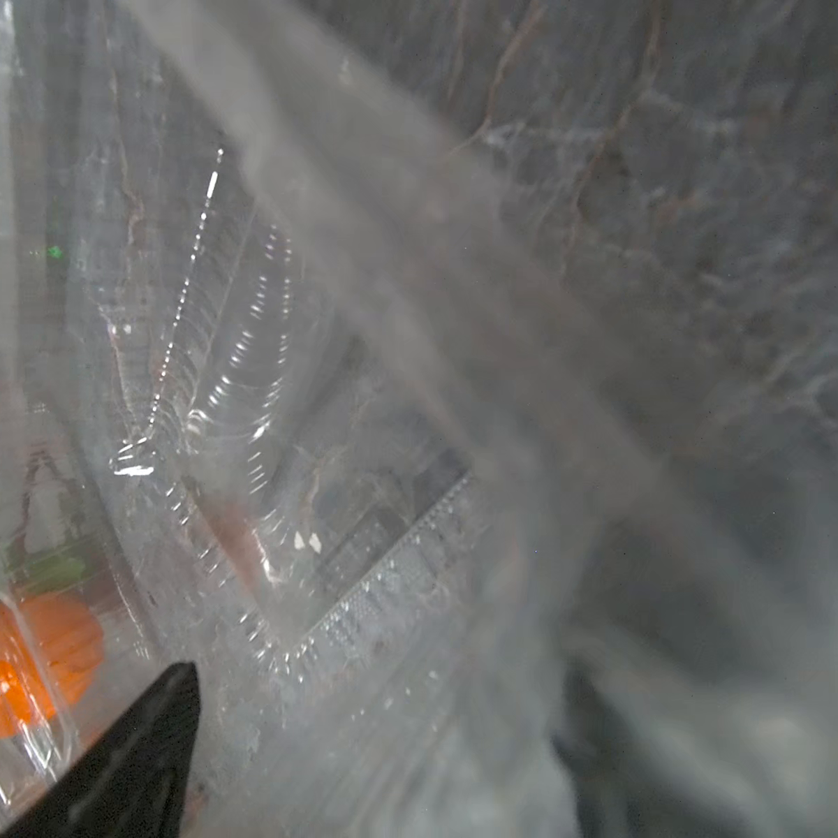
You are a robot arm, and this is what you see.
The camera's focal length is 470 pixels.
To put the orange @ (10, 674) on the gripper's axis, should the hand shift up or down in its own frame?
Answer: down
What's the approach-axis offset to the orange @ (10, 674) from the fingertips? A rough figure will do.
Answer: around 6 centimetres
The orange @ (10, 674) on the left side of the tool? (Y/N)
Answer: Y
